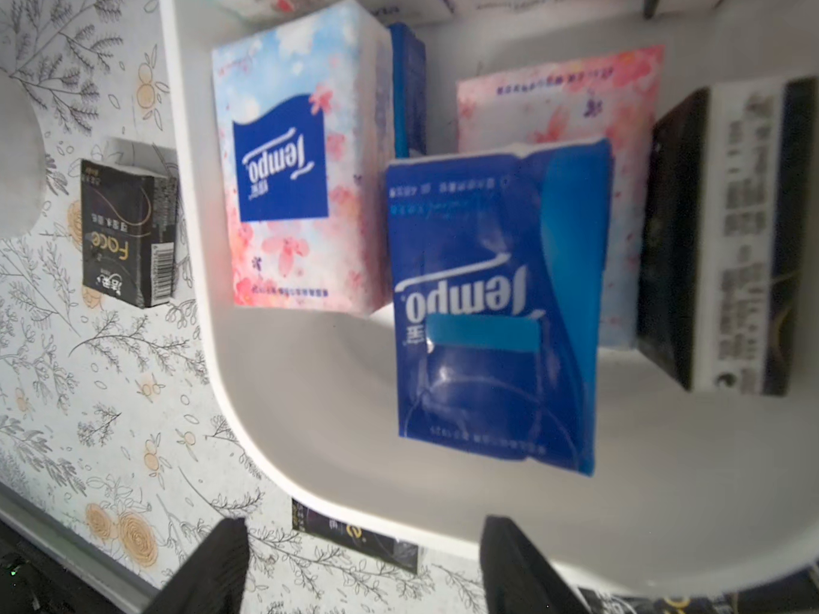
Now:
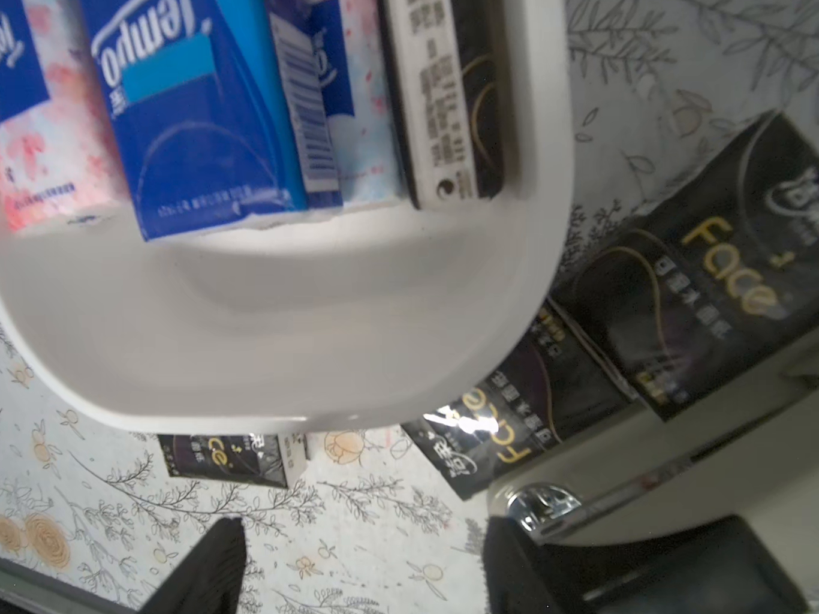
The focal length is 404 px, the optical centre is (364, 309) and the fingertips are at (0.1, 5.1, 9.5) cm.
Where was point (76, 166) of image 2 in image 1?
[335, 278]
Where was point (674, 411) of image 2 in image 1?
out of view
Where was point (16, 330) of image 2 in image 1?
[223, 390]
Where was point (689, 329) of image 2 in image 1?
out of view
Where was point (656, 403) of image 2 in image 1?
out of view
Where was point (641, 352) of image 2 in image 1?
out of view
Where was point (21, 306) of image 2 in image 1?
[234, 370]
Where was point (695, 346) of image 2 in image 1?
out of view
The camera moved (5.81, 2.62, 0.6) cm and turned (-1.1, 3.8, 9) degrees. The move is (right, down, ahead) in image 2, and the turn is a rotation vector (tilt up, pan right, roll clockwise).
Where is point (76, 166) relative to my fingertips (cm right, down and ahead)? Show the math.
In image 1: (335, 278)
Lens distortion: small
Without the rotation = (335, 278) rotated by (1.1, -3.8, -9) degrees = (303, 277)
Disparity in x = 303 - 76 = 227 px
Pixels from centre = 303 - 364 = -61 px
Depth = (focal length * move right - pixels from centre * move ahead) / disparity = (404 * 5.81 - (-61) * 0.6) / 227 = (2347.24 - (-36.6)) / 227 = 2383.84 / 227 = 10.5 cm
Right of the camera ~ -7.5 cm
Down from the camera ~ -3.5 cm
From the fingertips = (right, down, depth) - fingertips = (-7.5, -3.5, 10.5) - (0.1, 5.1, 9.5) = (-7.6, -8.6, 1.0) cm
If I closed now, would that point be between the fingertips? no
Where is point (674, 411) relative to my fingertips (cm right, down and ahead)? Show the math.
In image 1: out of view, so can't triangulate
Depth ~ 11.3 cm
Right of the camera ~ 8.7 cm
Down from the camera ~ 2.7 cm
From the fingertips = (right, down, depth) - fingertips = (8.7, 2.7, 11.3) - (0.1, 5.1, 9.5) = (8.6, -2.4, 1.8) cm
If I closed now, would that point be between the fingertips? no
